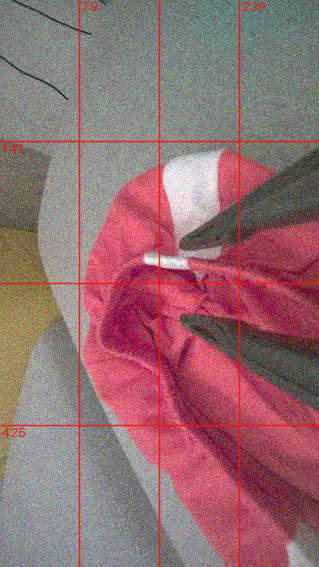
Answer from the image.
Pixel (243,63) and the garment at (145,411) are 24.7 centimetres apart.
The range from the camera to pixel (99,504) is 32.1 centimetres.
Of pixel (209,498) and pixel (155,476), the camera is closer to pixel (209,498).
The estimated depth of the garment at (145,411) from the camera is 14.5 centimetres.
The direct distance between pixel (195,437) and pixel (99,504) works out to 34.3 centimetres.
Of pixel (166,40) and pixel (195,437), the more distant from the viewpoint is pixel (166,40).
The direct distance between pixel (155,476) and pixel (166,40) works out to 40.7 centimetres.
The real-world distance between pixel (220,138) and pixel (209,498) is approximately 23.9 centimetres.
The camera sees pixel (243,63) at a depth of 14.1 centimetres.
